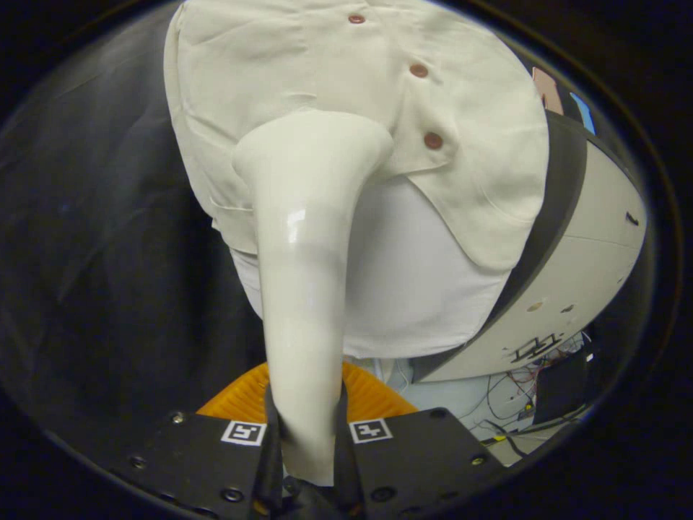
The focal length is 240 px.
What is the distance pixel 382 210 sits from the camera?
0.194 metres

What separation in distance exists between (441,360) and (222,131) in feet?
2.143

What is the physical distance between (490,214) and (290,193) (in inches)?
6.96

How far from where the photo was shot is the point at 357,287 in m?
0.246

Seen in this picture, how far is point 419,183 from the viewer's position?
0.176m

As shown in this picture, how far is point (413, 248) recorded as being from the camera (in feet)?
0.712

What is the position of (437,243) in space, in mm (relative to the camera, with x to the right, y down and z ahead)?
(87, -19, 214)

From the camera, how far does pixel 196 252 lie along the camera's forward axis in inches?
14.31

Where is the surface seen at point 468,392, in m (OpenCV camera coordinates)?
(0.527, 0.599, 0.726)

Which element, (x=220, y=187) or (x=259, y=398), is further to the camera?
(x=220, y=187)

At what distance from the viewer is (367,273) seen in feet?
0.772

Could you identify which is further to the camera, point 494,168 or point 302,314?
point 494,168

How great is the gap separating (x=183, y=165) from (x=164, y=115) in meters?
0.116

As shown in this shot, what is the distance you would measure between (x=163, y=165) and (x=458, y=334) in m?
0.503

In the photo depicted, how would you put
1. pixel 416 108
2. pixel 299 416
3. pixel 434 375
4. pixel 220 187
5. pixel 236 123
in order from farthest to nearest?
pixel 434 375 > pixel 220 187 > pixel 236 123 > pixel 416 108 > pixel 299 416

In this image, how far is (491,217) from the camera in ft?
0.596

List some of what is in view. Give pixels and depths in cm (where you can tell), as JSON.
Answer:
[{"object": "small square marker", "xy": [370, 430], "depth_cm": 6.0}, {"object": "cream shirt", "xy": [306, 71]}, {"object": "garment steamer", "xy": [306, 274], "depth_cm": 8.8}, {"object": "dark band", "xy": [556, 212]}]

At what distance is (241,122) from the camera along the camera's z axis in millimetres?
162
